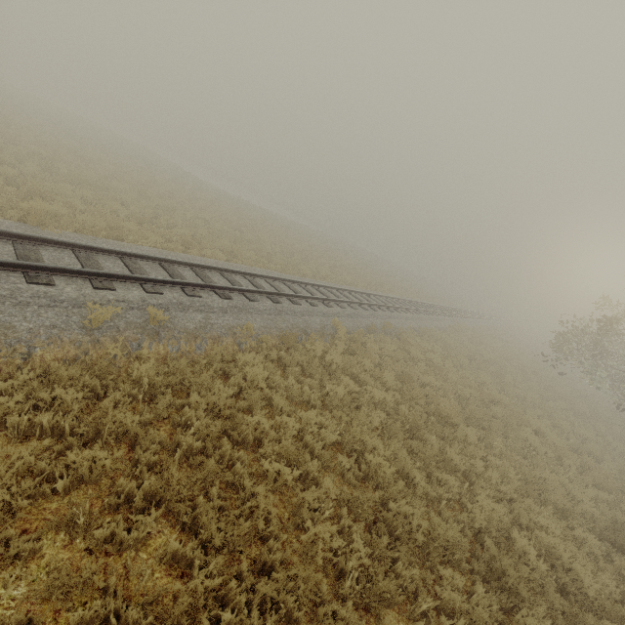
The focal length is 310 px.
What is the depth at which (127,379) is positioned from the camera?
5.85m

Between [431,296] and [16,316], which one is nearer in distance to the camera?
[16,316]

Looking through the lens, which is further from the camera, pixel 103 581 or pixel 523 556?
pixel 523 556

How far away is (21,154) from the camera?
14523 mm

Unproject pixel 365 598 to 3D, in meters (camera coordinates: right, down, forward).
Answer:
(0.71, 3.80, 4.15)

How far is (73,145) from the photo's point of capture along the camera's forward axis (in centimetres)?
2202

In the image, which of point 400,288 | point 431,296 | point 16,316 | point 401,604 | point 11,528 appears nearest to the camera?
point 11,528

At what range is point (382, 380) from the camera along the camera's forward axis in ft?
32.9

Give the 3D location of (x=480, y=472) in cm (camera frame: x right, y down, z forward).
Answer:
(416, 395, 772)

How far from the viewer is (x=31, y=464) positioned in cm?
355

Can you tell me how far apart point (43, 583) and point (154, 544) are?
1.13m

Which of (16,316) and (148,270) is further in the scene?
(148,270)

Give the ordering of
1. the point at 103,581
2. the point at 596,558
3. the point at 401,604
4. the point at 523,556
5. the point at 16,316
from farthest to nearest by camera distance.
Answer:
1. the point at 596,558
2. the point at 523,556
3. the point at 16,316
4. the point at 401,604
5. the point at 103,581

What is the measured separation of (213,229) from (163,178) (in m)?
13.0

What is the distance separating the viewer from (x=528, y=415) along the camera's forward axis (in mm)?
13680

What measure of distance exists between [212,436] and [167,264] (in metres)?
6.34

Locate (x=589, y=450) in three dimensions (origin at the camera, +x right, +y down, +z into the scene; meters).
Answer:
(11.40, 5.69, 12.87)

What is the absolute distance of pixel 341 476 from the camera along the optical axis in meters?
6.12

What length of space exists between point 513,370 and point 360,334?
571 inches

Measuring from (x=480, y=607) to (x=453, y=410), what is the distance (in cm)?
585

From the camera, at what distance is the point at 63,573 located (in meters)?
2.88
